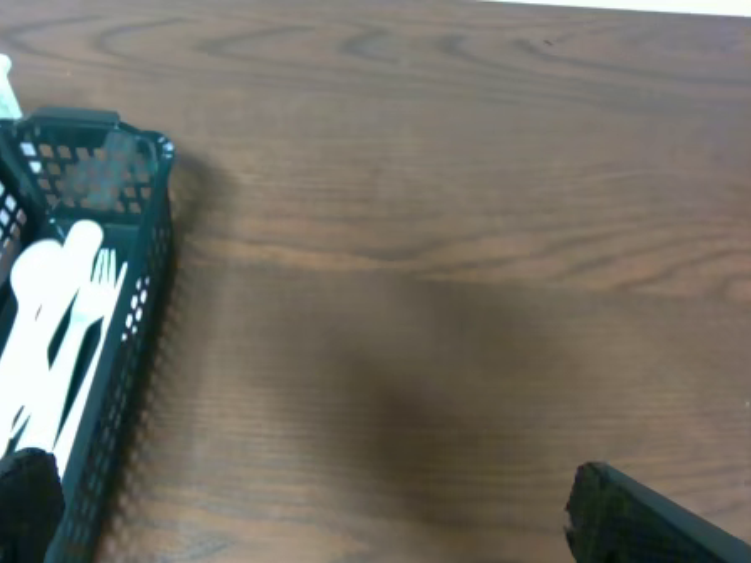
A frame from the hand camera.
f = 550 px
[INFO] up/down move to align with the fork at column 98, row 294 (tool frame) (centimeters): down: 8
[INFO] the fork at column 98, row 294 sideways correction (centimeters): left: 14
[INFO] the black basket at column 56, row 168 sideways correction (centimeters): left: 17
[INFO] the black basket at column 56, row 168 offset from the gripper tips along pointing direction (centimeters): 29
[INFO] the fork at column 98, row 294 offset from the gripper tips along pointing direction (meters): 0.26
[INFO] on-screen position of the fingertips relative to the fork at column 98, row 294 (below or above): below
